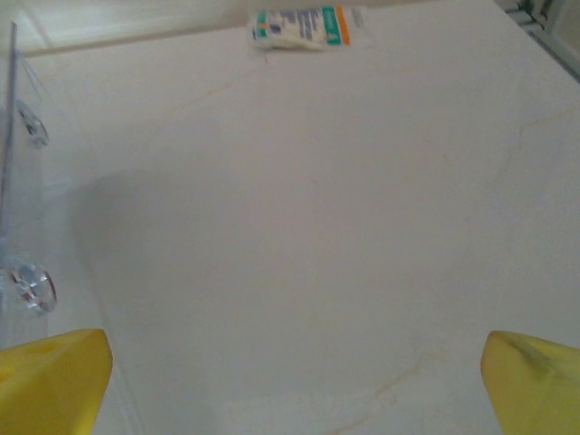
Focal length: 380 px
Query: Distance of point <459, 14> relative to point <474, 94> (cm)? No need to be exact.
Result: 14 cm
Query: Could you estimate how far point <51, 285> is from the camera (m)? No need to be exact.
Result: 0.22 m
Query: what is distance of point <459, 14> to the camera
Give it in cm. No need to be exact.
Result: 38 cm
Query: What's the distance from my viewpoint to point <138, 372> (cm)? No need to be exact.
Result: 18 cm
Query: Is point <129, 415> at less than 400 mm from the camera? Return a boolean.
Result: true
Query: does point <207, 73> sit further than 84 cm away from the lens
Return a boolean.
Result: false
